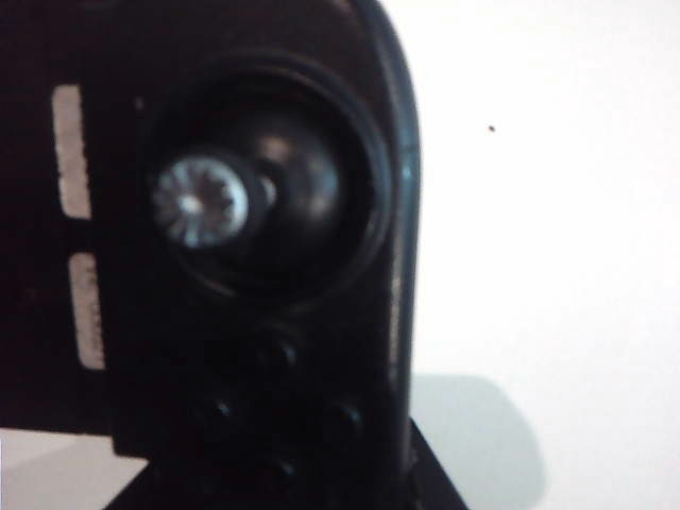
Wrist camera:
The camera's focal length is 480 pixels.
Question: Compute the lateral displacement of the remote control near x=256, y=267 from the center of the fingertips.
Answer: That's 4mm left.

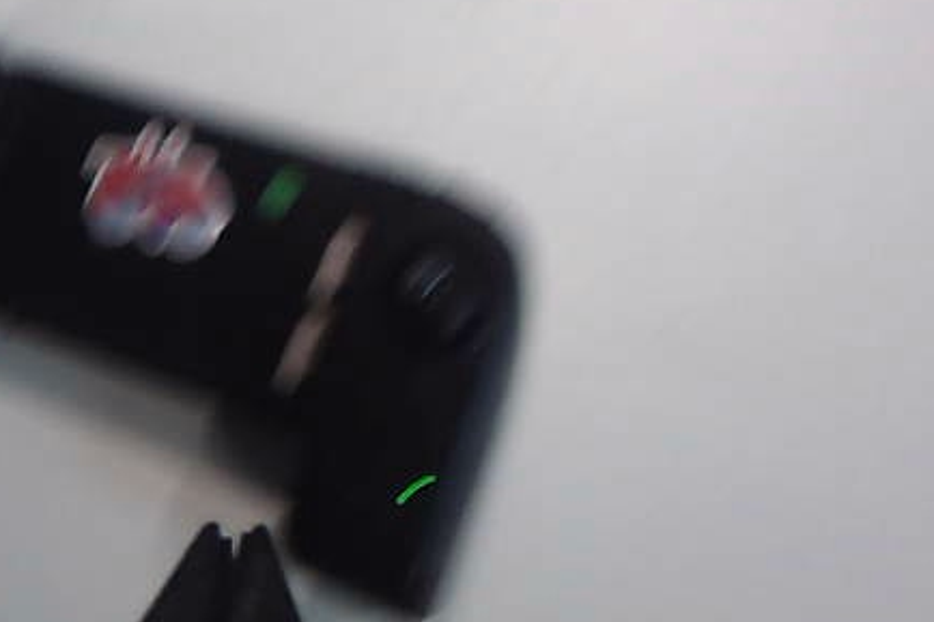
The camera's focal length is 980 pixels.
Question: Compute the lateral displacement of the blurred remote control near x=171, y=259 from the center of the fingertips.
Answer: That's 40mm left.

